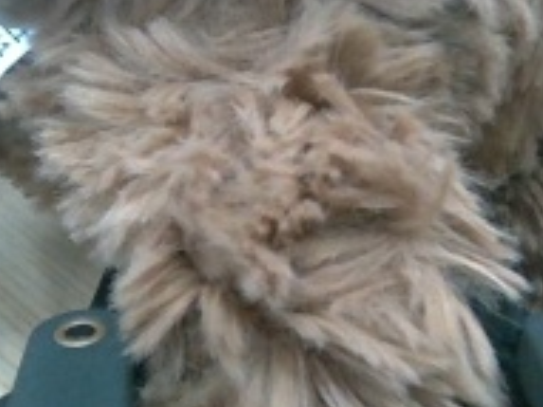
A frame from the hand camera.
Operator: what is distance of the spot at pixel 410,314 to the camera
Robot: 0.070m
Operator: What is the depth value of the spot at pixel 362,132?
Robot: 0.073m
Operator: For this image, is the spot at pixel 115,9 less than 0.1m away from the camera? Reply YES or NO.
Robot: YES
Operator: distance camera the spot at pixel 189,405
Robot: 0.067m
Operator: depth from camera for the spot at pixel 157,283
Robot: 0.069m
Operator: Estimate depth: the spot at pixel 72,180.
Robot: 0.073m
